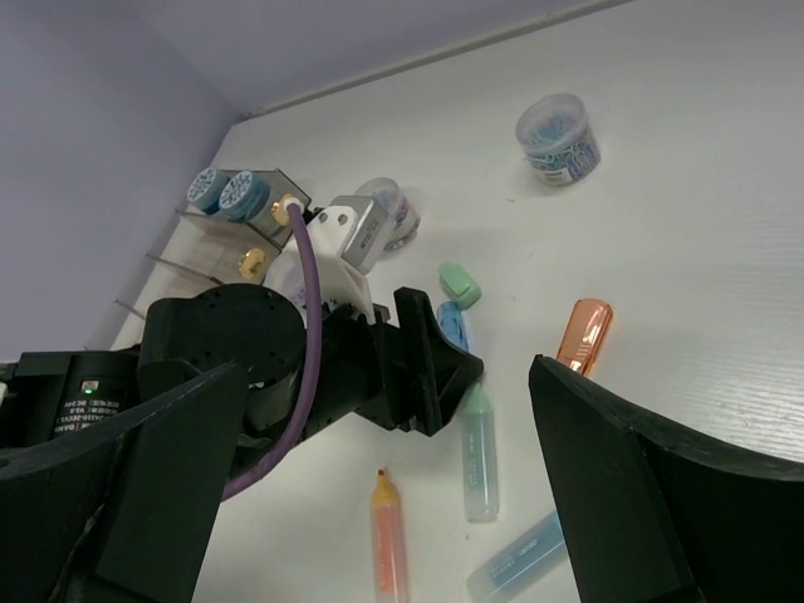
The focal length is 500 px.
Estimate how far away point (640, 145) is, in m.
0.41
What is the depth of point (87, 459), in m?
0.08
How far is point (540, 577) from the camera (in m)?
0.30
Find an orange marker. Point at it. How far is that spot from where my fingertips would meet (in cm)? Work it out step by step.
Where the fingertips would meet: pixel (386, 369), depth: about 14.9 cm
Orange marker: pixel (386, 505), depth: about 37.7 cm
Forward = object depth - fingertip depth = 37.7 - 14.9 = 22.8 cm
Right of the fingertips: about -0.9 cm
Down from the fingertips: about 13.4 cm
Distance = sqrt(forward^2 + right^2 + down^2) = sqrt(22.8^2 + (-0.9)^2 + 13.4^2) = 26.5 cm
